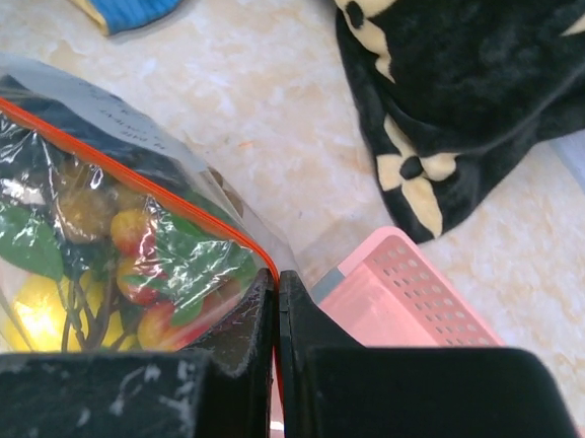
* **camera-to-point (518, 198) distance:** 47.3 cm.
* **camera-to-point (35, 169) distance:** 16.9 cm.
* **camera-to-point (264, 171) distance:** 40.4 cm.
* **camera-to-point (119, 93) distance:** 39.0 cm.
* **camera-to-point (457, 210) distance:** 43.3 cm.
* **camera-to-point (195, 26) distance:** 42.9 cm.
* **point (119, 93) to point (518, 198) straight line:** 46.0 cm.
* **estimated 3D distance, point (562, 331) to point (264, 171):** 37.4 cm.
